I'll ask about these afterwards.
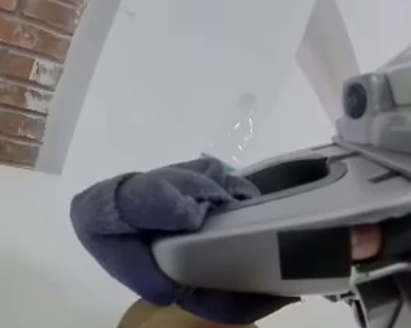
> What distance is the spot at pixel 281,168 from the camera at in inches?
5.3 inches.
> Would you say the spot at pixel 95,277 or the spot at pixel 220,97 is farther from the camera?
The spot at pixel 220,97.
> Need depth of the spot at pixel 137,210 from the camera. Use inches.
2.9 inches.
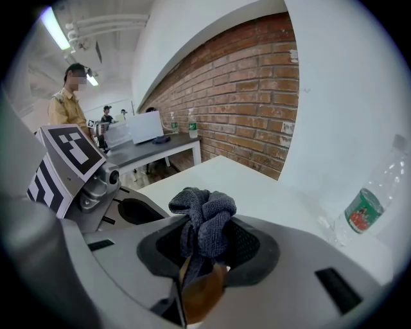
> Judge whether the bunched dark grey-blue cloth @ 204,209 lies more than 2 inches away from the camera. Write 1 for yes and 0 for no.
1
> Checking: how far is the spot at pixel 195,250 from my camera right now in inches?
2.8 inches.
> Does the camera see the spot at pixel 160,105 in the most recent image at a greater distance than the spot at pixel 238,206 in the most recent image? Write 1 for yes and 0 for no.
1
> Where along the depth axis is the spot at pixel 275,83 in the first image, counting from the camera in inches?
22.3 inches.
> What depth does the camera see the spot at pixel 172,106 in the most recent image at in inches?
34.9 inches.
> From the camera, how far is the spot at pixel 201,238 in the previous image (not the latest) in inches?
3.0 inches.
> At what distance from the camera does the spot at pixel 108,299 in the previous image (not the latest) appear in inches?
6.0 inches.
